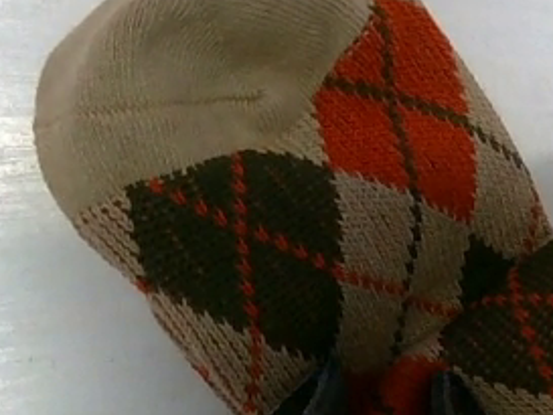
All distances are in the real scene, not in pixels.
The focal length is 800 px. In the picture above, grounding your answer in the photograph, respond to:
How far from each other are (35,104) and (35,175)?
1.3cm

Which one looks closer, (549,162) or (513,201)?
(513,201)

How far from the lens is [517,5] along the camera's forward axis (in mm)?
174

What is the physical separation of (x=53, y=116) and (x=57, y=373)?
4.7 cm

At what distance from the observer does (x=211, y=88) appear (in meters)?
0.137

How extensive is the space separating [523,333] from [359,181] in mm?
39

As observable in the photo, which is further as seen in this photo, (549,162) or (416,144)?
(549,162)

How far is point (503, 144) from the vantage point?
0.496 feet

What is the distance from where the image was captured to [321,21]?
140mm

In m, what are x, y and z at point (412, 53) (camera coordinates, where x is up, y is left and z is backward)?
(0.028, -0.025, -0.145)

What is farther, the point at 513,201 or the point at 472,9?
the point at 472,9

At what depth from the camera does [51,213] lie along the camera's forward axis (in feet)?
0.501

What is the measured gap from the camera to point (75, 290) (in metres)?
0.153

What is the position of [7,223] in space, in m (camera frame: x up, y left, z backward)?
(-0.003, 0.047, -0.151)

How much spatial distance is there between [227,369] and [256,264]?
0.062 ft

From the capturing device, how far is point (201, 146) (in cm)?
13.6

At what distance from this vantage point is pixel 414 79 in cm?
14.4

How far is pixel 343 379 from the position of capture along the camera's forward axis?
13.6cm

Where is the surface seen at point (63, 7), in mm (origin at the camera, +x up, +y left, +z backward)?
(35, 37, -155)

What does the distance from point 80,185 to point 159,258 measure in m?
0.017

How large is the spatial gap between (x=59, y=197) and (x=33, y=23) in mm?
36
